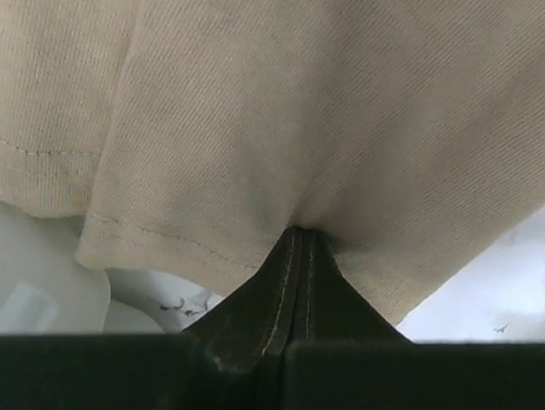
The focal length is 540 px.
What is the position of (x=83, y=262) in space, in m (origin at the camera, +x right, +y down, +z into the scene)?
(-0.052, 0.016, 0.158)

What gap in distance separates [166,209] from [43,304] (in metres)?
0.046

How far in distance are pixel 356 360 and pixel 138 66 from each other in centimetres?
9.3

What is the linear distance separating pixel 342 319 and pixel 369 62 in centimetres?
4.7

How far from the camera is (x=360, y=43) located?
0.316ft

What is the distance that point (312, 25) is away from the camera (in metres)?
0.095

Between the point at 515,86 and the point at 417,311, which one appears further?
the point at 417,311

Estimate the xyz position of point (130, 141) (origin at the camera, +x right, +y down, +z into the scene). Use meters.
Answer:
(-0.032, -0.014, 0.124)

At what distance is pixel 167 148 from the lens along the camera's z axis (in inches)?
4.83

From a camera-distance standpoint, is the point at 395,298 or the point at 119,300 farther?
the point at 119,300

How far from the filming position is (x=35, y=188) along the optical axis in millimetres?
142

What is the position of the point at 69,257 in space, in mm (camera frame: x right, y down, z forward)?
(-57, 15, 160)

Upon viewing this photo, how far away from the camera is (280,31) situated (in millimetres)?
97

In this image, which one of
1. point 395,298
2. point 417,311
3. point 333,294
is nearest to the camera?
point 333,294

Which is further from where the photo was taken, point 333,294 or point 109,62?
point 109,62

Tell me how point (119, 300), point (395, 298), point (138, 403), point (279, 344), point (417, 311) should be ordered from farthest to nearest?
point (119, 300), point (417, 311), point (395, 298), point (279, 344), point (138, 403)

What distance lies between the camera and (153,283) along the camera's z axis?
199 mm

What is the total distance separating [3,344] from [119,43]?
0.089 metres

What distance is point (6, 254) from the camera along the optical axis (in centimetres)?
14.8

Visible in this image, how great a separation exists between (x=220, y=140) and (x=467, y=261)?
2.51 inches

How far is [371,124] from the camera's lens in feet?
0.354

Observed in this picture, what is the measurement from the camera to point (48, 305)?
0.506 ft
